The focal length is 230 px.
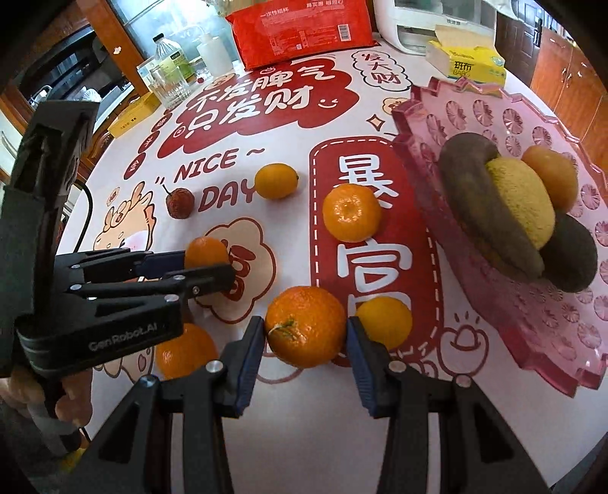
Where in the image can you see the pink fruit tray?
(540, 315)

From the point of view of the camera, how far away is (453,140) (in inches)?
4.76

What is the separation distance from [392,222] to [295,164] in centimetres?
10.9

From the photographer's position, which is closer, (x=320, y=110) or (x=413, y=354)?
(x=413, y=354)

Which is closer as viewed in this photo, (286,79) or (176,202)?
(176,202)

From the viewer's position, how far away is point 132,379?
162mm

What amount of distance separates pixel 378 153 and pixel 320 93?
15.3cm

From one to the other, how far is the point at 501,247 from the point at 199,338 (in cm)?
18.4

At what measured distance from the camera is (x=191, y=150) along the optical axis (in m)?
0.270

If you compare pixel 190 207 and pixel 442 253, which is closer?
pixel 442 253

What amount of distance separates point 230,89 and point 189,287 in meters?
0.409

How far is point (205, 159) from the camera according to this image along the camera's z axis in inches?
9.86

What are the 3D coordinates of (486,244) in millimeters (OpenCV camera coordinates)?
(90, -8, 89)

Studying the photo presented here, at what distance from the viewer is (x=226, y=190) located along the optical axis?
0.714 ft

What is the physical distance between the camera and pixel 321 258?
169 millimetres

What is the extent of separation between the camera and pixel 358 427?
0.120m

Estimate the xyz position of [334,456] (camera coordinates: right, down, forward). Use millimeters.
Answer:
(20, 130, 114)

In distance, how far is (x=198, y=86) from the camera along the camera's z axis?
0.402m

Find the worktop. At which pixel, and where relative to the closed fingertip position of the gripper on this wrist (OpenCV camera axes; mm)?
(380, 426), offset (48, 70, -12)
